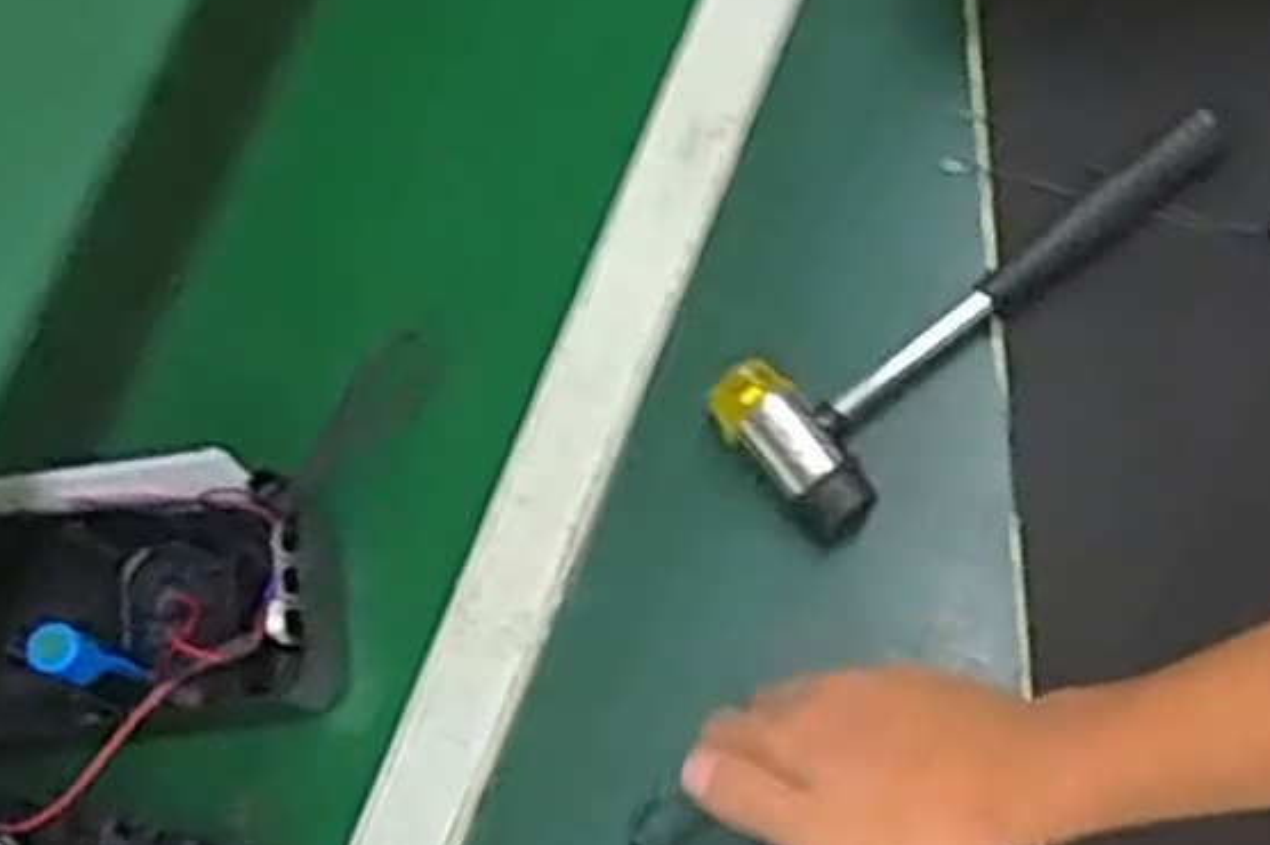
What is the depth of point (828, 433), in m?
0.69
